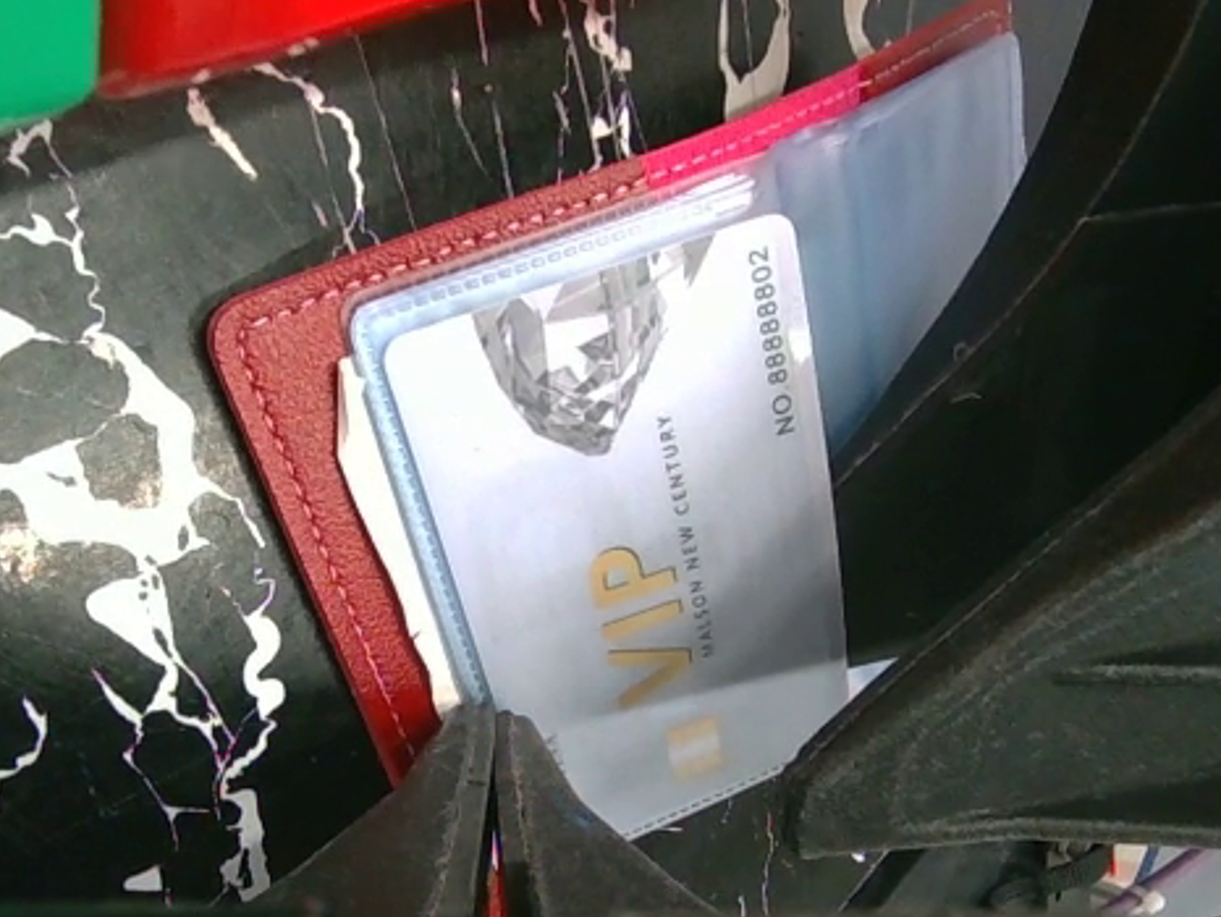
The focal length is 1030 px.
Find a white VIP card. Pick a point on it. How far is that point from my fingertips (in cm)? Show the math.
Where the fingertips would meet: pixel (492, 734), depth ≈ 14.9 cm
White VIP card: pixel (609, 428), depth ≈ 13.3 cm
Forward = object depth − fingertip depth = 13.3 − 14.9 = -1.6 cm
Right of the fingertips ≈ 1.5 cm
Down from the fingertips ≈ -4.1 cm
Distance = √(forward² + right² + down²) = √((-1.6)² + 1.5² + (-4.1)²) = 4.6 cm
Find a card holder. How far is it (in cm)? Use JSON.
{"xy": [276, 336], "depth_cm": 11.8}
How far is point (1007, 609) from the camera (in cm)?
11.4
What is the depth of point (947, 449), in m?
0.144
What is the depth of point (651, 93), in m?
0.155
